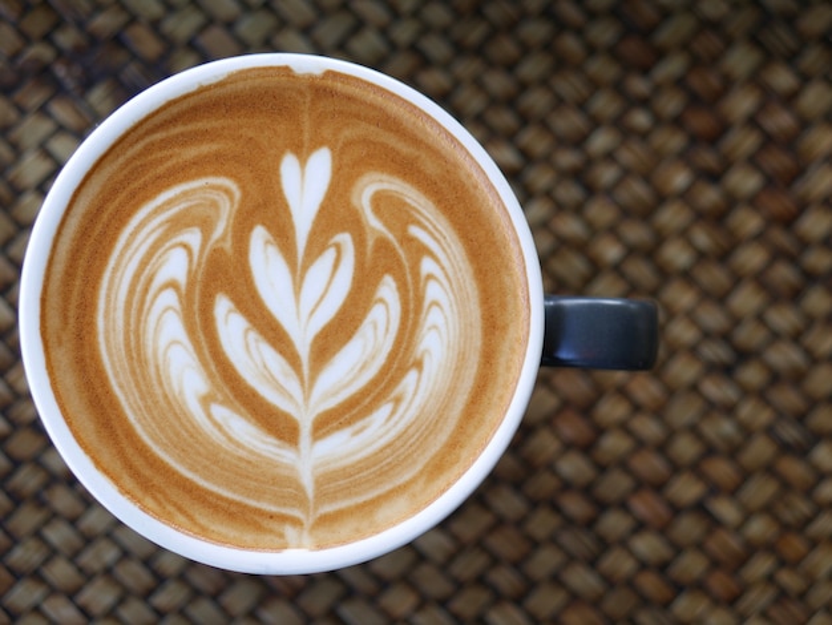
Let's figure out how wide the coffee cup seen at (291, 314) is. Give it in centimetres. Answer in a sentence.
My estimate is 9.8 centimetres.

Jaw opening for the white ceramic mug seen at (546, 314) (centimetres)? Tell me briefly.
roughly 9.6 centimetres

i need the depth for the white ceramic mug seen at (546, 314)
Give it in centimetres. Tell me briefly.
Depth: 30.3 centimetres.

